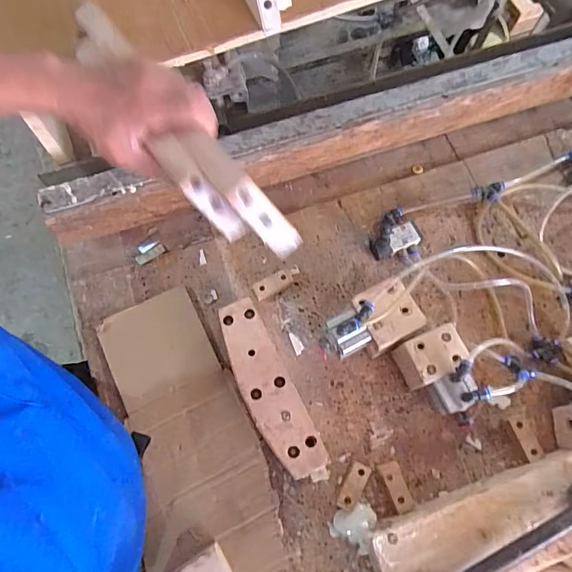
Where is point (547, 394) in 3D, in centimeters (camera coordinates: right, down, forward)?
(38.1, 15.8, 67.1)

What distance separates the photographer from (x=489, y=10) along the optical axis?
1335mm

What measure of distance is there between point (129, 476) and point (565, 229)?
2.466ft

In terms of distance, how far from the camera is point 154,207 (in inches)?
28.19

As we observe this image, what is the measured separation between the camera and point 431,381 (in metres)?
0.611

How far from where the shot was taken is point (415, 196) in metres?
0.791

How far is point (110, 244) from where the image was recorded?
0.763 meters

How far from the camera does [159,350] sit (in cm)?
68.3

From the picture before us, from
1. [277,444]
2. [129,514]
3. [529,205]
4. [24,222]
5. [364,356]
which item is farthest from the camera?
[24,222]

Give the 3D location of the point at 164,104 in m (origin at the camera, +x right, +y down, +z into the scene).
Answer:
(-0.122, -0.182, 0.445)

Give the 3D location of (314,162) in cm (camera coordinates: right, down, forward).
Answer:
(4.6, -20.5, 74.9)

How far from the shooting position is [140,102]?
0.447 m

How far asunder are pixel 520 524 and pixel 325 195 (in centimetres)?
54.6

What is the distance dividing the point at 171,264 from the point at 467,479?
1.781 ft

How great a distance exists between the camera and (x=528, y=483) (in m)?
0.572

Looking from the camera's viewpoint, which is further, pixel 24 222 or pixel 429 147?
pixel 24 222

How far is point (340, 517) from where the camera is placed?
606 millimetres

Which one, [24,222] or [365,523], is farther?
[24,222]

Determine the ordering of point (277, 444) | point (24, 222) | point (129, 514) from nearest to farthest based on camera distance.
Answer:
1. point (129, 514)
2. point (277, 444)
3. point (24, 222)

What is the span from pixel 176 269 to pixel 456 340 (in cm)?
43.7

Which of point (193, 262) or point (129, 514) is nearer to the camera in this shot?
point (129, 514)

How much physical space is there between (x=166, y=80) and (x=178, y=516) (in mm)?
540

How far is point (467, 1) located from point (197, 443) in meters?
2.026
